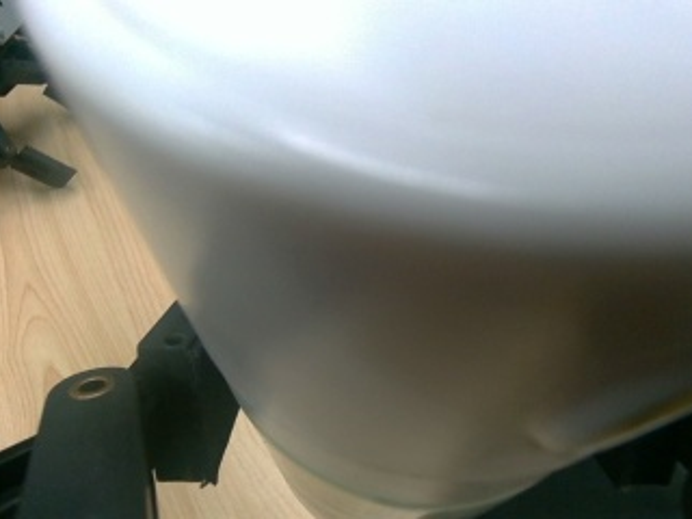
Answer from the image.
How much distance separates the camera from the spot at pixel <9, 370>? In this image, the depth of the spot at pixel <9, 370> is roughly 273 mm.
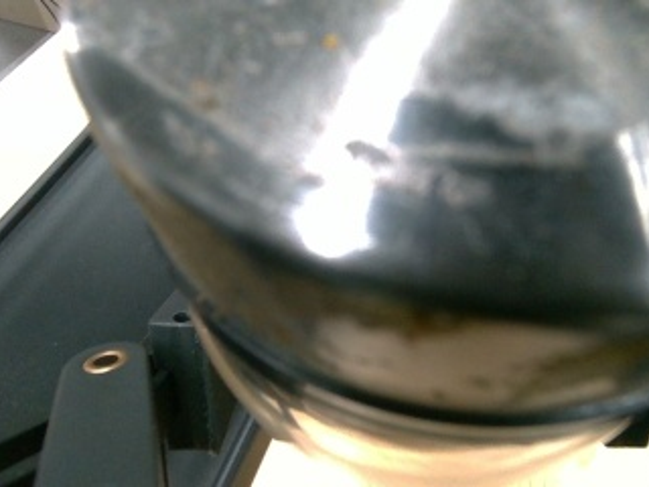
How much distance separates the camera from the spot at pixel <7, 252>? In this image, the depth of the spot at pixel <7, 252> is roughly 257 mm.
